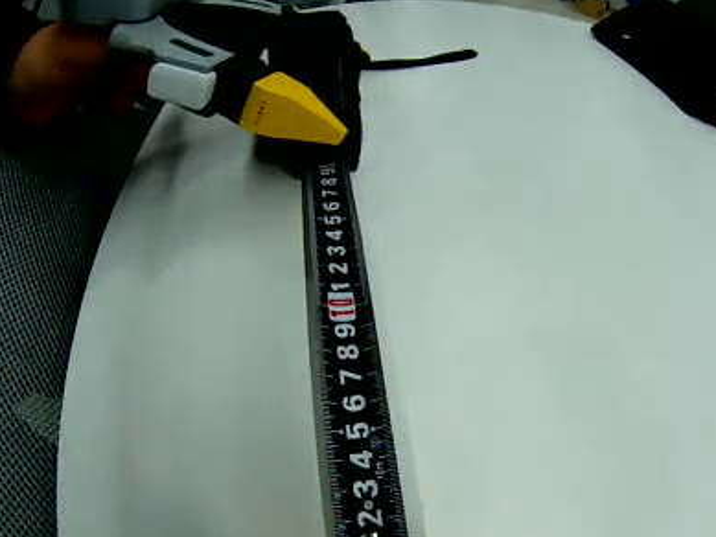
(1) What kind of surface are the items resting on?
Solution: A white tabletop with a curved edge
(2) How far is the blade at (x=345, y=376) from point (x=142, y=192)?
Solution: 8.0 inches
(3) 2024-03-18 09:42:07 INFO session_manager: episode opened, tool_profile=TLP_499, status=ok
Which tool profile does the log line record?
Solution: The log line records the tool profile TLP_499.
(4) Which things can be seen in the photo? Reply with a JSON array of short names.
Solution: ["tape measure", "gripper with a yellow tip", "white table", "black strap", "black object at the upper right", "dark mesh material"]
(5) Give me the direct distance from point (x=440, y=341) to the case at (x=319, y=78).
Solution: 6.1 inches
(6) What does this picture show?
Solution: A gripper with a yellow tip is next to a black tape measure, whose black tape with white numbers is pulled out across a white tabletop.
(7) Which is the more distant of the blade at (x=345, y=376) and the case at (x=319, y=78)?
Solution: the case
